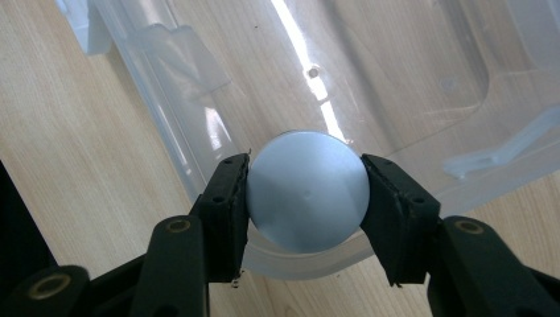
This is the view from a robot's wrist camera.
<question>Is the spot at (365, 33) or the spot at (387, 172) the nearer one?</question>
<answer>the spot at (387, 172)</answer>
<question>Of the two, the spot at (139, 219) and the pale round disc at (307, 192), which one is farther back?</question>
<answer>the spot at (139, 219)</answer>
<question>Which of the spot at (410, 184) and the spot at (128, 152) is at the greater distance from the camera?</question>
<answer>the spot at (128, 152)</answer>
<question>How far from the camera would you say the spot at (429, 176) is? No need to be exact.</question>
<answer>around 197 mm</answer>
<question>Along the viewing direction, how far away is the spot at (285, 90)? No need to be exact.</question>
<answer>around 193 mm</answer>
